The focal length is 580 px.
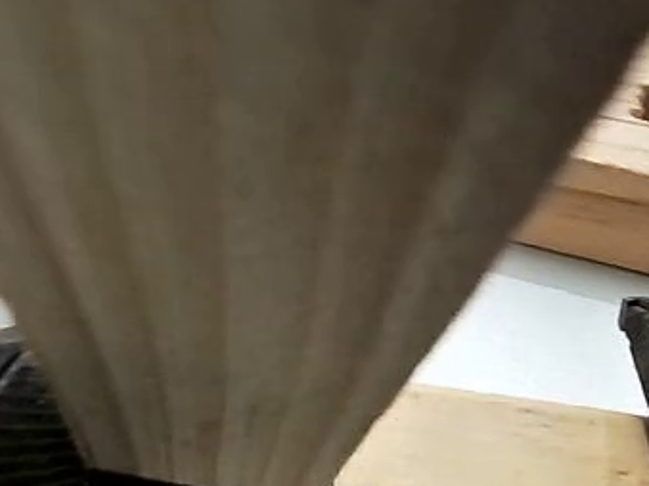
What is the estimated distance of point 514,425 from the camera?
83 mm

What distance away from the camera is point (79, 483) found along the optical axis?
0.235 ft

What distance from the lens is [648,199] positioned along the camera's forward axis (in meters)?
0.115

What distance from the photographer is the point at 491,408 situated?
85 millimetres

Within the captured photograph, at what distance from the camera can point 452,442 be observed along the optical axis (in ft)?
0.266

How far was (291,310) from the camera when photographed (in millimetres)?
47

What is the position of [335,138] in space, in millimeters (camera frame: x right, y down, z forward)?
(1, -7, 38)

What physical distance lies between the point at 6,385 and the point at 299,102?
47 mm

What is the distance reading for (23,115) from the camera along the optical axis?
0.135ft

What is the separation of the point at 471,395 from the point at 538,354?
0.034 meters

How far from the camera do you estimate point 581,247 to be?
0.129 metres

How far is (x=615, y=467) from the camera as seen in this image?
78mm

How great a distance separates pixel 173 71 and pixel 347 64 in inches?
0.43

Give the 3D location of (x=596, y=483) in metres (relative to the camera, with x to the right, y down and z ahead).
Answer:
(0.038, 0.034, 0.077)

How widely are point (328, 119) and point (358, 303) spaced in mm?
15

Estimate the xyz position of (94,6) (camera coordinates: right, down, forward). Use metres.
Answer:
(-0.014, -0.014, 0.037)

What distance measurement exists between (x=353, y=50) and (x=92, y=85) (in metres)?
0.017
